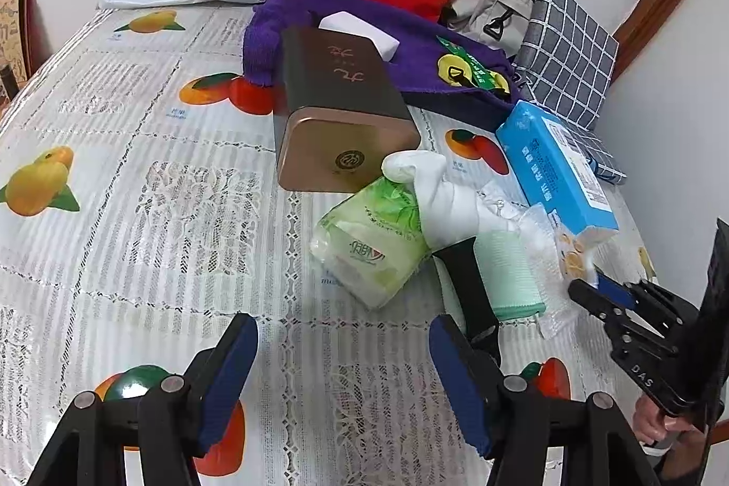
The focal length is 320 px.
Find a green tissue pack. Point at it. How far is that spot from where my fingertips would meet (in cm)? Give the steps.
Where the fingertips would meet: pixel (343, 320), depth ~ 13.1 cm
Green tissue pack: pixel (370, 240), depth ~ 17.1 cm
Ahead = object depth - fingertip depth = 17.1 - 13.1 = 4.0 cm
Right of the fingertips ~ 1.4 cm
Down from the fingertips ~ -3.3 cm
Distance = sqrt(ahead**2 + right**2 + down**2) = sqrt(4.0**2 + 1.4**2 + (-3.3)**2) = 5.4 cm
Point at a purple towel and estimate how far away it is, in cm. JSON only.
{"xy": [294, 7], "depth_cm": 31.8}
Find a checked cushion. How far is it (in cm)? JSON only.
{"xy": [570, 50], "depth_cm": 36.8}
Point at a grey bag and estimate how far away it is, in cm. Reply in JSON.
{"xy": [491, 8], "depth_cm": 38.5}
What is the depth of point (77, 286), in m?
0.13
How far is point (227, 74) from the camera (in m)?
0.25
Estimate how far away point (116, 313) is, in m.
0.14
